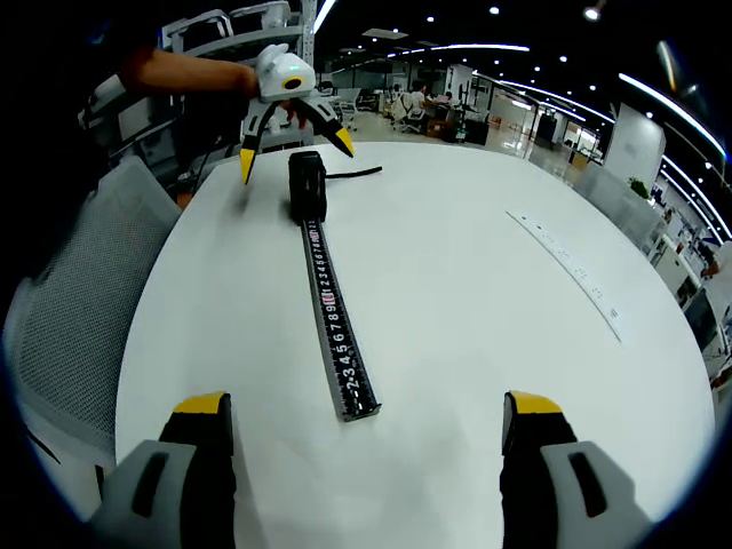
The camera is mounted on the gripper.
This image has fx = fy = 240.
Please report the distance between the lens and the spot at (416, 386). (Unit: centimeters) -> 16.4 centimeters
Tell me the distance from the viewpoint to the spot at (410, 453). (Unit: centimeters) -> 12.9 centimeters
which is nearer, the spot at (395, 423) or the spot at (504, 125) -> the spot at (395, 423)
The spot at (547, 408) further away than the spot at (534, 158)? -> no
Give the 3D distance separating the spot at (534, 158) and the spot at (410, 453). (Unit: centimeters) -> 607.5 centimeters
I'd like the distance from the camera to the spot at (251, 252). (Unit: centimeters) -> 25.7 centimeters
